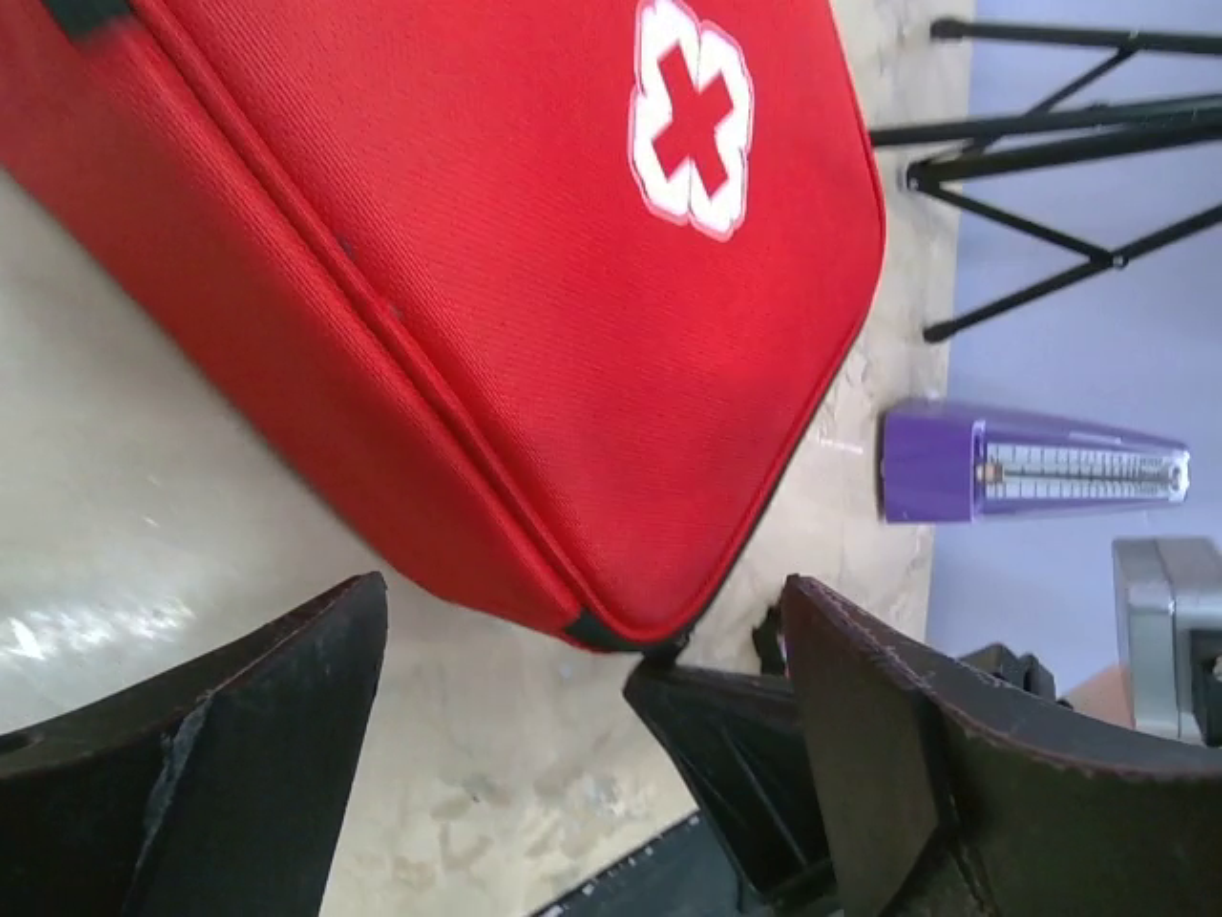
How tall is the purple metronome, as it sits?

~7.5 in

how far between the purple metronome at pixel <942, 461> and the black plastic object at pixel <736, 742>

~15.7 in

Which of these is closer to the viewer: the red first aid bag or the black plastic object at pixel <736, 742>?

the red first aid bag

